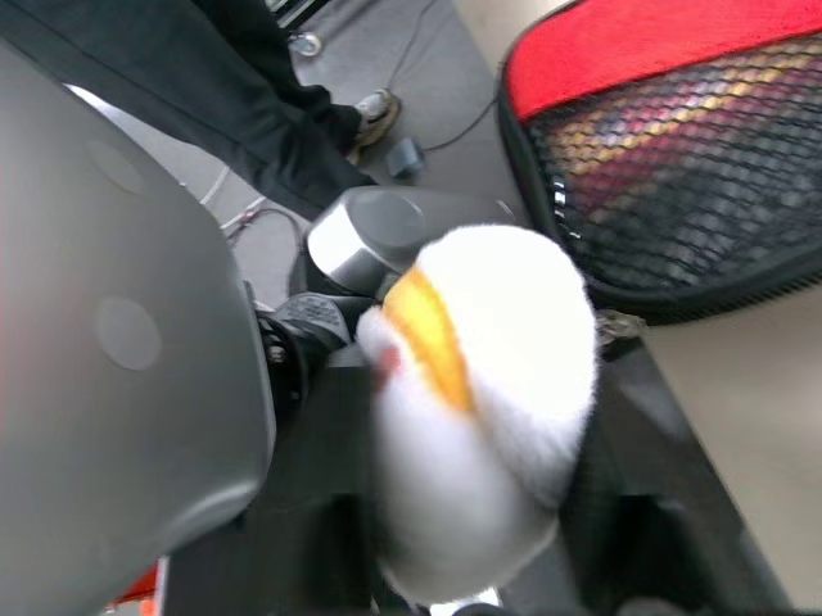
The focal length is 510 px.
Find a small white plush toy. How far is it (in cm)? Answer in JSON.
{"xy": [480, 340], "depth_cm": 6.7}
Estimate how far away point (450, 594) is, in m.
0.070
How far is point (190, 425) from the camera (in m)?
0.093
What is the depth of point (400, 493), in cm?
6.8
